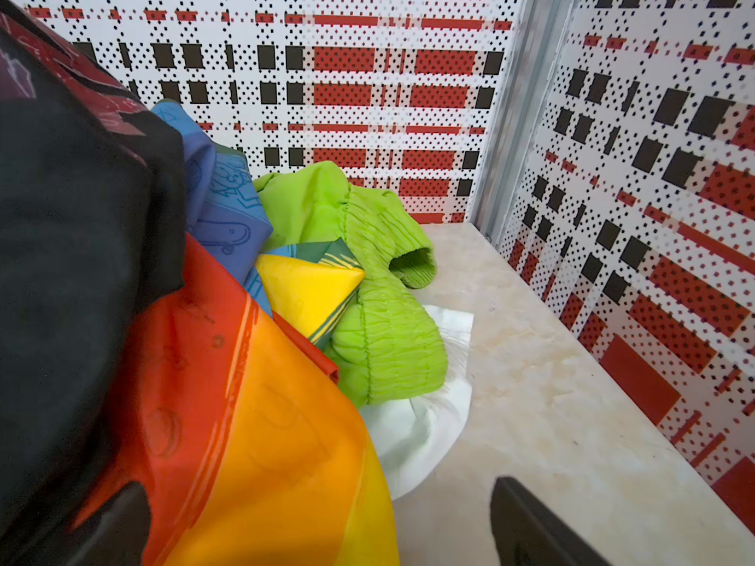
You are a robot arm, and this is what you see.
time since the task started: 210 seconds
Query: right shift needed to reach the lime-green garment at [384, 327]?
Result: yes
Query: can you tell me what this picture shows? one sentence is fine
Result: a pile of colorful fabric and clothes, including black, orange, blue and lime green pieces, sits on a pale marbled surface beside white panels with red and black patterns.
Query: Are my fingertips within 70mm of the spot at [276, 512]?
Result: yes
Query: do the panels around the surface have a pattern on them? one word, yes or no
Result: yes
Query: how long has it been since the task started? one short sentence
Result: it's been 210 seconds since the task started.
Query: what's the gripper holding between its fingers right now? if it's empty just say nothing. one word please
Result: nothing
